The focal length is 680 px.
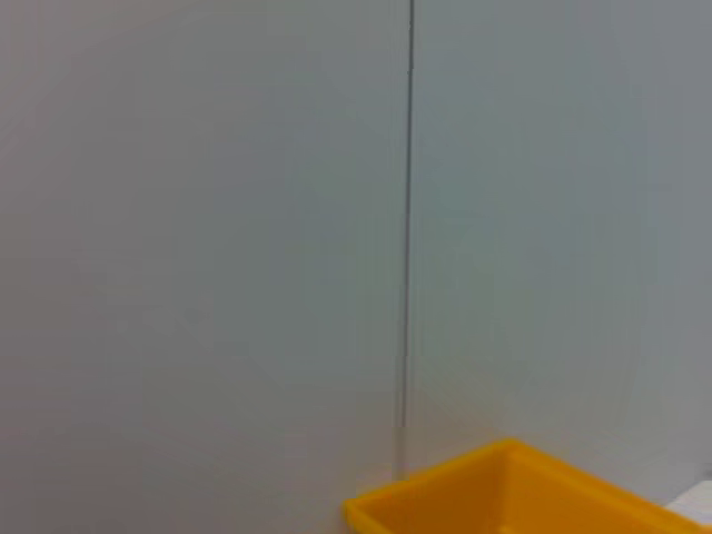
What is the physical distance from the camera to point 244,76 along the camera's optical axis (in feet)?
1.001

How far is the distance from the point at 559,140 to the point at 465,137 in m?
0.080

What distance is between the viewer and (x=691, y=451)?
23.65 inches

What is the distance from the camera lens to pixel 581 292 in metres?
0.470

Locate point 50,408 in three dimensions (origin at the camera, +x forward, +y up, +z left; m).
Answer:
(0.279, -0.056, 0.121)

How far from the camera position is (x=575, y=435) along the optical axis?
494 millimetres

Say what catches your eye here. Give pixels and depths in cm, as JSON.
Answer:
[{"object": "pale grey panelled wall", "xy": [200, 223], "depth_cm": 30.4}]

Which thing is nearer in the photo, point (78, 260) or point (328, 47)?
point (78, 260)

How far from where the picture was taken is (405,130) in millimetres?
362

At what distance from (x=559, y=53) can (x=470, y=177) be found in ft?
0.329

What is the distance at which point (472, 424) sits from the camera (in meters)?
0.428

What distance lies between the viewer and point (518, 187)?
0.418m

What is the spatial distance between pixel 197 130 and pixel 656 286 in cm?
38.4

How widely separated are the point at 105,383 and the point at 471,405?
22.8 cm

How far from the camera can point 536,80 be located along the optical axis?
410mm

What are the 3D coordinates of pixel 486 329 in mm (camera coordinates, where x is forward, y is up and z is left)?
(422, -37, -86)

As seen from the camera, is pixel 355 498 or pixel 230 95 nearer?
pixel 230 95

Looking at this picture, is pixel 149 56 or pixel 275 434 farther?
pixel 275 434
